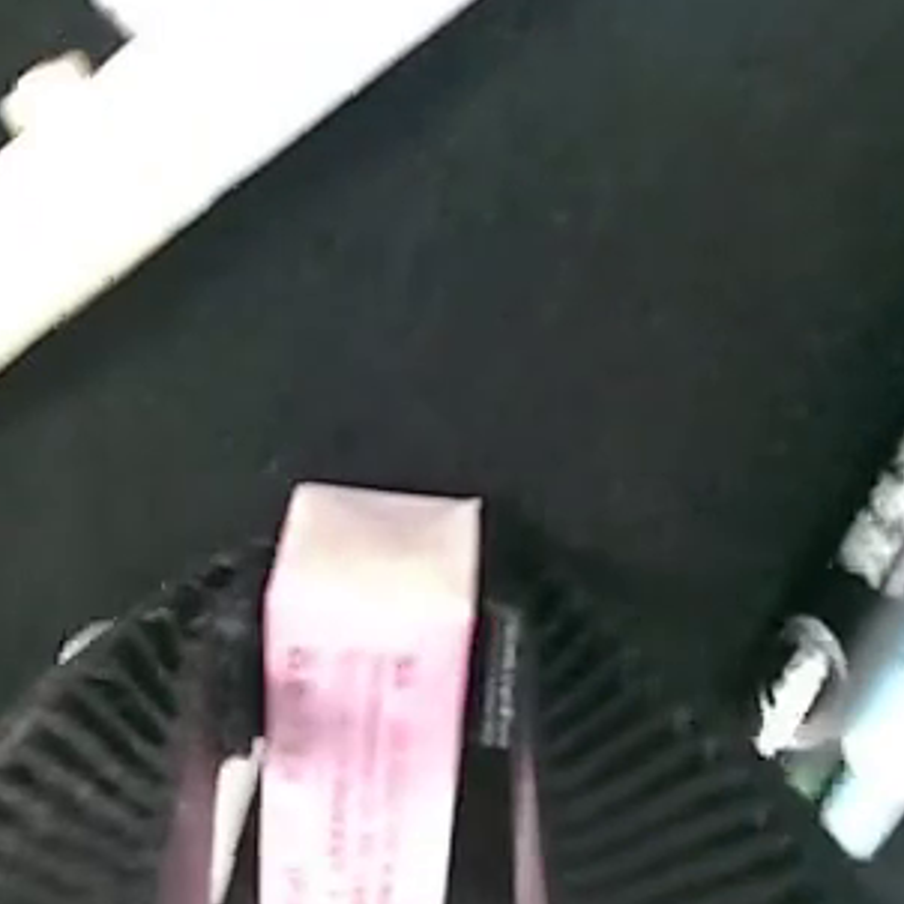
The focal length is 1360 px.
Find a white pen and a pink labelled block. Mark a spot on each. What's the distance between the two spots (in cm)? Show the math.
White pen: at (214, 130), depth ≈ 9.8 cm
Pink labelled block: at (363, 812), depth ≈ 12.3 cm
Difference in the image plane ≈ 5.7 cm
Depth difference = 12.3 − 9.8 = 2.5 cm
Total distance = √(difference in the image plane² + depth difference²) = √(5.7² + 2.5²) = 6.2 cm
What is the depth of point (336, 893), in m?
0.128
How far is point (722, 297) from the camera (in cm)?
11.0
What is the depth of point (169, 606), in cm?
11.7
